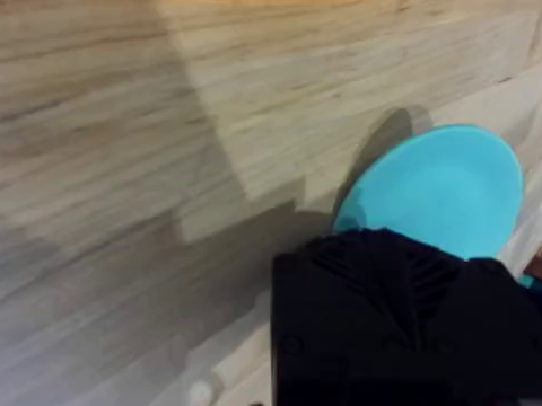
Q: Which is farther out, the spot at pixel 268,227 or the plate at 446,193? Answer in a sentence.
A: Between the spot at pixel 268,227 and the plate at 446,193, the object deeper in the scene is the plate at 446,193.
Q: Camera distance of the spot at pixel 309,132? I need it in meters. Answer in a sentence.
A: In this image, the depth of the spot at pixel 309,132 is roughly 0.159 meters.
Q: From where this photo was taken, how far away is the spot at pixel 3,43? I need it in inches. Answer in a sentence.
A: In camera coordinates, the spot at pixel 3,43 has a depth of 3.1 inches.
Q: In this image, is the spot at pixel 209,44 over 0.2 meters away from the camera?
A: no
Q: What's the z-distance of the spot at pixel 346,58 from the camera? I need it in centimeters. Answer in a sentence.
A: The camera is separated from the spot at pixel 346,58 by 15.9 centimeters.
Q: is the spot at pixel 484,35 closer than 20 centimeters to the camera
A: no
